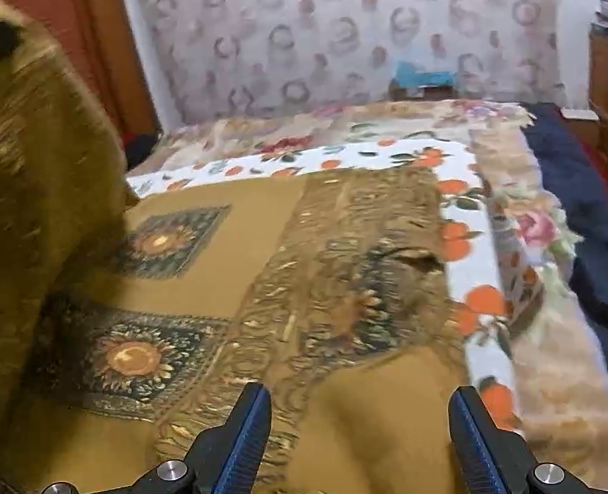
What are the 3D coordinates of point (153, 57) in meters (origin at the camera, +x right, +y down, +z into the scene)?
(-0.953, -1.175, 2.222)

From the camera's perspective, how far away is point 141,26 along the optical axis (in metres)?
2.09

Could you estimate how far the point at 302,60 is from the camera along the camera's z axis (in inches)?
81.49

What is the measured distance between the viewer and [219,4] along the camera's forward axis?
1963 mm

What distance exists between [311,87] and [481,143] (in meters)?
1.33

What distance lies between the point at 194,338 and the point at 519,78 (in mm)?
2144

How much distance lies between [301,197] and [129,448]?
0.24 metres

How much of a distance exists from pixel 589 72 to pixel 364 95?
1258mm

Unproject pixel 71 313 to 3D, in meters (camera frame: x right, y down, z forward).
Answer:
(-0.180, 0.045, 0.275)

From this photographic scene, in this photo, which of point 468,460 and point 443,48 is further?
point 443,48

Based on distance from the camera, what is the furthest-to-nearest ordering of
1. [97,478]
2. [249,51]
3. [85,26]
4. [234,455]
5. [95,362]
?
[249,51] → [85,26] → [95,362] → [97,478] → [234,455]

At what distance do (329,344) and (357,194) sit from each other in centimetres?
15.5

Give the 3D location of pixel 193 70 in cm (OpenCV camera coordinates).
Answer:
(-68.1, -105.5, 223.3)

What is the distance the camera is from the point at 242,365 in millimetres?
211

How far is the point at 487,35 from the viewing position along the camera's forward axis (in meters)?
1.72

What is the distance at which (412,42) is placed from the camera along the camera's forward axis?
1.87 m

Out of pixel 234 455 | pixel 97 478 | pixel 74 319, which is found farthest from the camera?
pixel 74 319

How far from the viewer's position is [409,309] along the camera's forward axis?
0.658ft

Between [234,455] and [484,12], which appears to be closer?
[234,455]

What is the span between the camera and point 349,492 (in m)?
0.13

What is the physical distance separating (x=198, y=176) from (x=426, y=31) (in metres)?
1.84

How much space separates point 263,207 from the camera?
35.1 centimetres

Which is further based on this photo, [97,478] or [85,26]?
[85,26]
